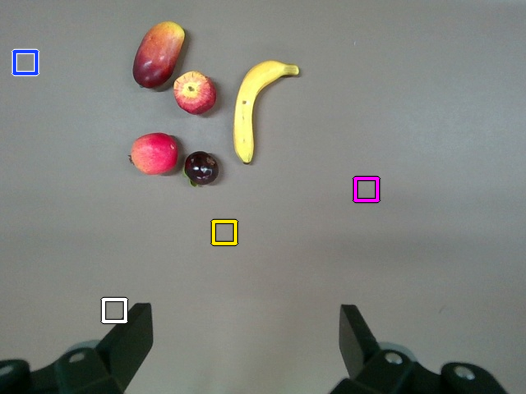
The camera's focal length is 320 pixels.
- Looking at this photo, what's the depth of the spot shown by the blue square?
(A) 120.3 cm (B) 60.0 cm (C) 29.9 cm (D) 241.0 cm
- B
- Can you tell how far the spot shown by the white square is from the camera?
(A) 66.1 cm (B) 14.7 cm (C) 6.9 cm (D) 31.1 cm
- A
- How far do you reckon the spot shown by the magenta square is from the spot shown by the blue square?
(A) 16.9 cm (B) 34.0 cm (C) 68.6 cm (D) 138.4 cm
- C
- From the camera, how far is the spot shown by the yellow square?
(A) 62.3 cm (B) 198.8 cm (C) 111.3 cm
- A
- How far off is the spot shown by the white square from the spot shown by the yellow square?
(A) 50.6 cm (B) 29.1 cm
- B
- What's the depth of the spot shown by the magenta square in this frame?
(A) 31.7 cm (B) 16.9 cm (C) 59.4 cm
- C
